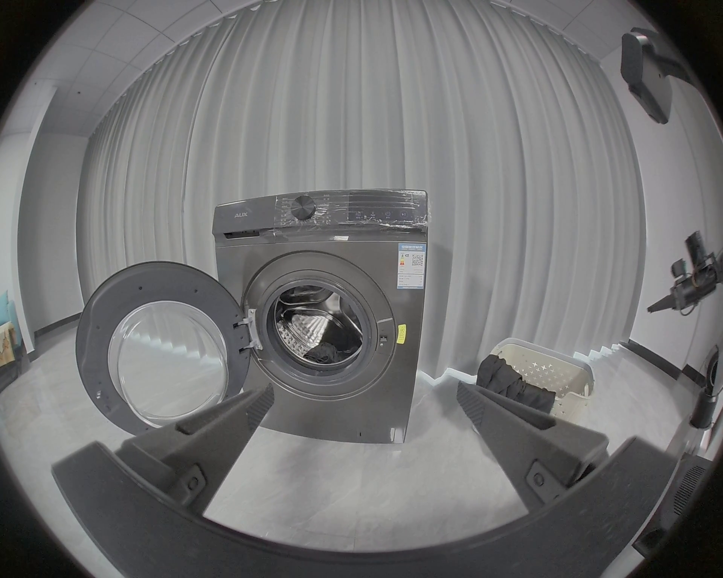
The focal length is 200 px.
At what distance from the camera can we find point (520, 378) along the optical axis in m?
0.48

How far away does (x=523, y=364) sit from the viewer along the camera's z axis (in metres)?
0.64

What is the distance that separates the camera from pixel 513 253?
0.81 metres

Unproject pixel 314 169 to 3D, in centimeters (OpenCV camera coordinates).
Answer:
(-22.2, -57.6, 84.1)

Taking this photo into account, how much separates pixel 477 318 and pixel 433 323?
23.5 centimetres

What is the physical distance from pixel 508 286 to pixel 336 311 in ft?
2.85

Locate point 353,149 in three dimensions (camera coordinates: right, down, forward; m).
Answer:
(-0.038, -0.684, 0.829)

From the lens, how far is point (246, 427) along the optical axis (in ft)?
0.23

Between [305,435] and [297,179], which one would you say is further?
[297,179]

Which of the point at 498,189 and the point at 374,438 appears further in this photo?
the point at 498,189

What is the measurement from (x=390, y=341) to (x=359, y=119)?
0.99 metres

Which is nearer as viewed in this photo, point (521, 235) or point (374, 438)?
point (374, 438)

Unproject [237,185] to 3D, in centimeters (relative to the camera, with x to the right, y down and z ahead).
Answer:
(-62.3, -52.4, 81.3)

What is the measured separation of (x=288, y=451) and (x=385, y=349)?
54.7cm

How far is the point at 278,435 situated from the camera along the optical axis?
627 mm

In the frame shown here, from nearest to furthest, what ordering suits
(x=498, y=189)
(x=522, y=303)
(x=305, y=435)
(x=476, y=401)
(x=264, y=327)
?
(x=476, y=401), (x=264, y=327), (x=305, y=435), (x=498, y=189), (x=522, y=303)

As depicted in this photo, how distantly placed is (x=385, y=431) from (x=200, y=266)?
4.066 ft

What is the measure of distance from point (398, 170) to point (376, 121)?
0.941 ft

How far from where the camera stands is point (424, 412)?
0.77 metres

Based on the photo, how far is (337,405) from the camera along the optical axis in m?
0.57

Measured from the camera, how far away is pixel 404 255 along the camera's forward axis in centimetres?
45.4

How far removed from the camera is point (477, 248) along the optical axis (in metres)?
0.85

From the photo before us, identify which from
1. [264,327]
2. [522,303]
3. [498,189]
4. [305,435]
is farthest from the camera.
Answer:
[522,303]
